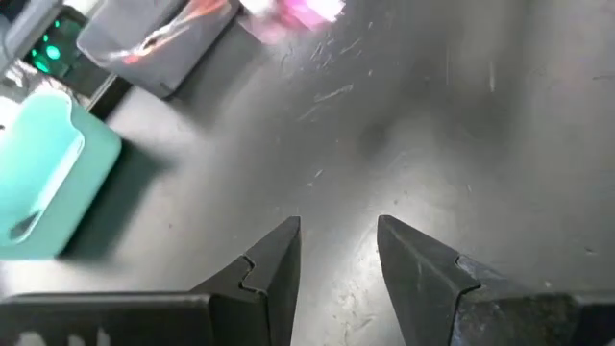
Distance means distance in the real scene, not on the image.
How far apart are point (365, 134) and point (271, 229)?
11.5 cm

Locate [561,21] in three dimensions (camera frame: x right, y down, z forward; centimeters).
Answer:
(18.8, -11.6, 23.1)

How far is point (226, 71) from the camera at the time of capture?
1.282ft

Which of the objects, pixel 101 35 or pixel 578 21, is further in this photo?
pixel 101 35

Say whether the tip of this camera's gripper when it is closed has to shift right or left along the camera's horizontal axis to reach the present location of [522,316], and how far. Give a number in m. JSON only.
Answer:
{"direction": "right", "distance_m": 0.020}

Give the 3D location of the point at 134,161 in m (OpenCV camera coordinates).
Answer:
(-0.229, -0.018, 0.402)

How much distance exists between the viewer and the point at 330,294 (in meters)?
0.225

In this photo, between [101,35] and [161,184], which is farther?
[101,35]

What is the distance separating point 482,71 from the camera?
242 millimetres

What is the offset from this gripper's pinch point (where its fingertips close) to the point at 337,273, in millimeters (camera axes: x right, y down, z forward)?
(10, 53, 119)

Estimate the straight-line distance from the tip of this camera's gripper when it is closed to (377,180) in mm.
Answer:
143

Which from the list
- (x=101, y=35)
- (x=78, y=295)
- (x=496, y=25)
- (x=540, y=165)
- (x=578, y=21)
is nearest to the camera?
(x=78, y=295)

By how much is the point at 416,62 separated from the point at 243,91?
0.192 m

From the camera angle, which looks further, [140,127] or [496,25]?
[140,127]

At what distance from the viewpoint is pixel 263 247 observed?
8.0 centimetres

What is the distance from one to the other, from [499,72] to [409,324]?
0.750ft

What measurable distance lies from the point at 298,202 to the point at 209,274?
0.344ft

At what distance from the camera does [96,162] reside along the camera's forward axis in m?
0.390

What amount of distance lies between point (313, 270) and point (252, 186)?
10.4 cm

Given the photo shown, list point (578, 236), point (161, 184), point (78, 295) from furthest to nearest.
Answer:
point (161, 184), point (578, 236), point (78, 295)

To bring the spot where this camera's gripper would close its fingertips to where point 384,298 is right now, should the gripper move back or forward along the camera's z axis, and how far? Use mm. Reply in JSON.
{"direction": "forward", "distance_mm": 99}

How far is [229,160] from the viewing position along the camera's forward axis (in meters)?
0.326

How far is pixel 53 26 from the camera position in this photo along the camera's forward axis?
2149 mm

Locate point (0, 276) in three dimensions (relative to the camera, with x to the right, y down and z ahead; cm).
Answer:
(-42.9, 13.9, 42.8)

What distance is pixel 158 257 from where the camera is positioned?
12.39 inches

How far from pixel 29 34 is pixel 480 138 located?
9.594ft

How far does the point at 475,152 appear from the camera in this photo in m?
0.221
